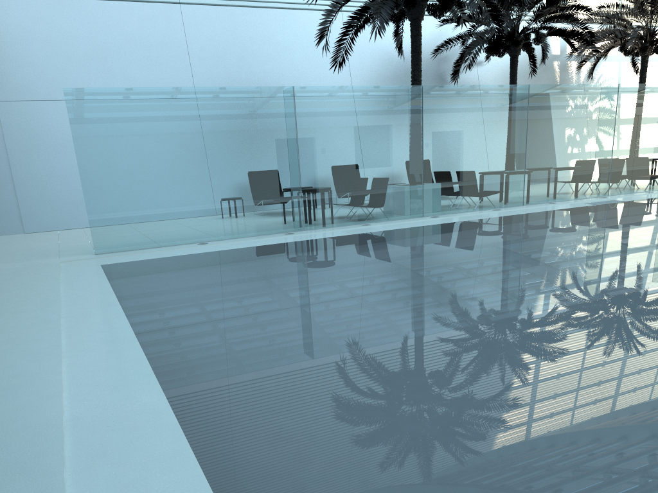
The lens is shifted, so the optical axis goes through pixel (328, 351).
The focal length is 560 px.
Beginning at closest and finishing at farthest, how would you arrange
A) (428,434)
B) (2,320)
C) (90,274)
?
(428,434) < (2,320) < (90,274)

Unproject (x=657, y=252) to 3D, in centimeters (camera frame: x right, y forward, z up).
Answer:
(413, 706, 124)

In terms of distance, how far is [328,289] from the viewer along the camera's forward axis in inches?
243

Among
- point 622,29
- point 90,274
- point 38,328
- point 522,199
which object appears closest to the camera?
point 38,328

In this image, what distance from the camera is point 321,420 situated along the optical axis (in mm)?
3064

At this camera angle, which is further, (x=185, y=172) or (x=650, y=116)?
(x=650, y=116)

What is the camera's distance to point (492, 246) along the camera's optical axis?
8.30m

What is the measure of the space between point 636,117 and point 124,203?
41.4ft

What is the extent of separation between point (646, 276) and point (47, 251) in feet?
32.3

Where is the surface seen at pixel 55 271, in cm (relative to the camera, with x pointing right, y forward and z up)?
(-404, 828, 118)

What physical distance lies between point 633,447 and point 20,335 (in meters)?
4.81

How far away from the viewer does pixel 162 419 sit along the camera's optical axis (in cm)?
319

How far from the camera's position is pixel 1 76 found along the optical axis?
45.8ft

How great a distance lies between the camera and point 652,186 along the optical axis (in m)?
15.1

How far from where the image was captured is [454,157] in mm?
12232

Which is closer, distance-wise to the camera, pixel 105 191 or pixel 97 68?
pixel 105 191

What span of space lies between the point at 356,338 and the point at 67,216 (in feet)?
42.6

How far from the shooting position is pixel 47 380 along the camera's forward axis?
12.5 feet

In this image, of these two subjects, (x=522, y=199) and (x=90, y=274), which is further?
(x=522, y=199)

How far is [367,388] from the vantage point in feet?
11.4

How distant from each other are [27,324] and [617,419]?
5.03m

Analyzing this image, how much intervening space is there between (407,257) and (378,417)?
203 inches

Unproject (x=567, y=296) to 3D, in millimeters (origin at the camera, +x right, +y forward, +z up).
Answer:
(2234, 5257, 505)
